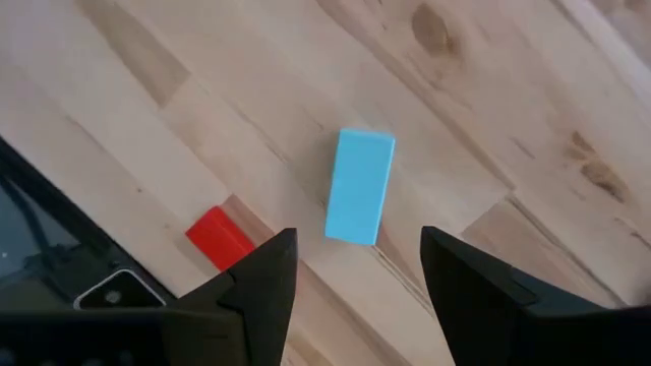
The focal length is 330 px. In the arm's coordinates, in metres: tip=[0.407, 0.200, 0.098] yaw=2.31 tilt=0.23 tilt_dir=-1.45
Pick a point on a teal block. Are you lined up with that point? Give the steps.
Teal block: pixel (358, 187)
Going straight down, the gripper lands at: (377, 189)
Gap right in the picture ~ -0.010 m
Gap up in the picture ~ 0.001 m
Picture right, in the arm's axes = (cos(yaw), sin(yaw)) = (cos(2.31), sin(2.31)) = (-0.674, 0.739)
Picture up, in the arm's axes = (-sin(yaw), cos(yaw)) = (-0.739, -0.674)
Move = gap right * picture right + gap up * picture up = -0.010 * (-0.674, 0.739) + 0.001 * (-0.739, -0.674) = (0.006, -0.008) m
Target = tip + move = (0.407, 0.200) + (0.006, -0.008) = (0.413, 0.192) m
Length of the move = sqrt(0.006**2 + (-0.008)**2) = 0.010 m
Lined up (within 0.02 m)? 0.010 < 0.02, so yes
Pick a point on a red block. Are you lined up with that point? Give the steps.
Red block: pixel (220, 236)
Going straight down, the gripper lands at: (377, 189)
Gap right in the picture ~ -0.101 m
Gap up in the picture ~ -0.038 m
Picture right, in the arm's axes = (cos(yaw), sin(yaw)) = (cos(2.31), sin(2.31)) = (-0.674, 0.739)
Picture up, in the arm's axes = (-sin(yaw), cos(yaw)) = (-0.739, -0.674)
Move = gap right * picture right + gap up * picture up = -0.101 * (-0.674, 0.739) + (-0.038) * (-0.739, -0.674) = (0.096, -0.049) m
Target = tip + move = (0.407, 0.200) + (0.096, -0.049) = (0.503, 0.151) m
Length of the move = sqrt(0.096**2 + (-0.049)**2) = 0.108 m
Lined up (within 0.02 m)? 0.108 >= 0.02, so no
